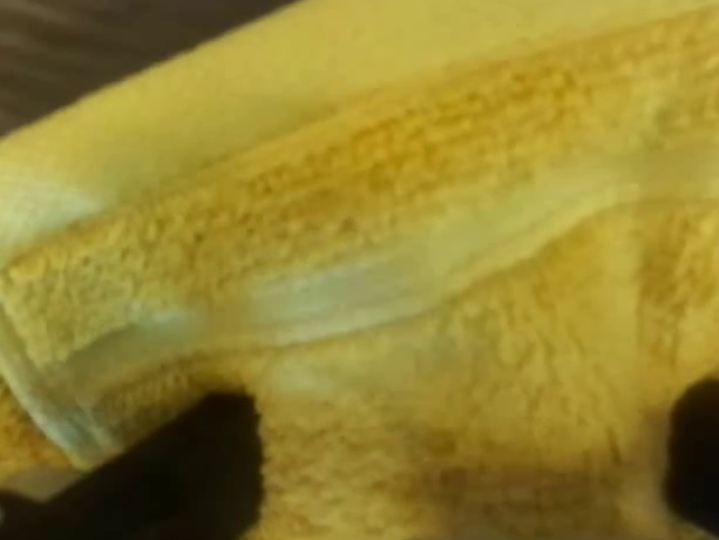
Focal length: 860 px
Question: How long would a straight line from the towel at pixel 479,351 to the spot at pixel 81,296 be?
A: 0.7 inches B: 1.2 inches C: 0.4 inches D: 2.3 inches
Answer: D

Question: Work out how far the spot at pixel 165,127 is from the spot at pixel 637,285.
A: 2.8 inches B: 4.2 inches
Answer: A

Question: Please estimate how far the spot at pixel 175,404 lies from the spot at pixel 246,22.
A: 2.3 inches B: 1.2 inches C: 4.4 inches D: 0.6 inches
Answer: A

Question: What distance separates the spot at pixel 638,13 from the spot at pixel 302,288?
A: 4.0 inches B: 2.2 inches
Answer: B

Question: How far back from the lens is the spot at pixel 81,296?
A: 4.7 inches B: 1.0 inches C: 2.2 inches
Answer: A

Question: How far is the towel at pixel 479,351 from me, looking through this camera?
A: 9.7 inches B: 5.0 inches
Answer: B

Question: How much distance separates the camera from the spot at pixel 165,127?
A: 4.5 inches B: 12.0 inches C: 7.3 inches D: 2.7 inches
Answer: A

